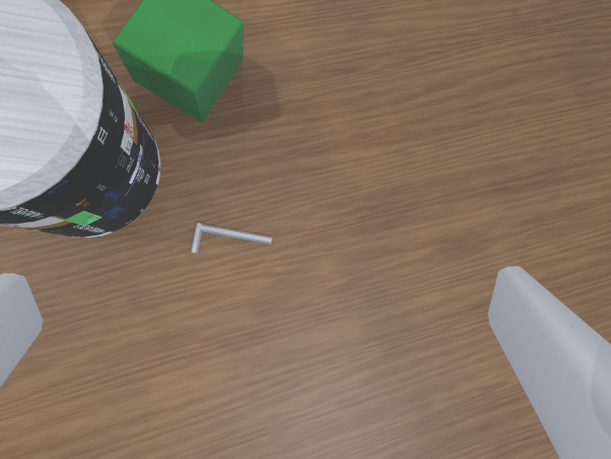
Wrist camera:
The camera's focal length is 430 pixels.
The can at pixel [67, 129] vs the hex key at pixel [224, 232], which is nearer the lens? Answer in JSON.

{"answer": "can"}

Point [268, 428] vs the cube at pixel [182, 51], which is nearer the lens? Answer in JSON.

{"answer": "cube at pixel [182, 51]"}

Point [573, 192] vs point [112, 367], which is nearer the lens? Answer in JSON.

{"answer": "point [112, 367]"}

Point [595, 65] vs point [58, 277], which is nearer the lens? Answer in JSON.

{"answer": "point [58, 277]"}

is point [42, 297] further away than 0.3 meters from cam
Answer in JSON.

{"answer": false}

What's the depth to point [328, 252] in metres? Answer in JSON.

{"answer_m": 0.244}

